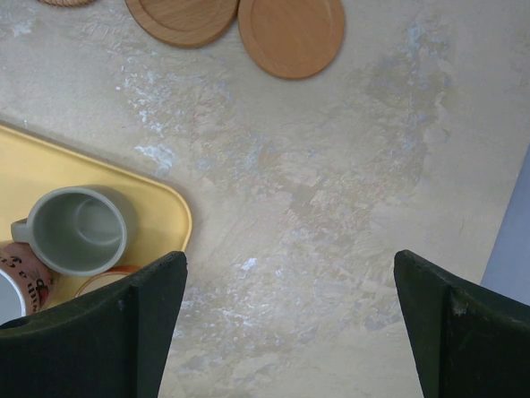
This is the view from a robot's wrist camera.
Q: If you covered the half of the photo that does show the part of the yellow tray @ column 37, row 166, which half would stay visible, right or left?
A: right
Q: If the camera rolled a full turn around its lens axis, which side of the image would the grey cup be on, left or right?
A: left
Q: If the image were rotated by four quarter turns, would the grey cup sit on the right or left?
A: left
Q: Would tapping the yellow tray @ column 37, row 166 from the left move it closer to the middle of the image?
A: yes
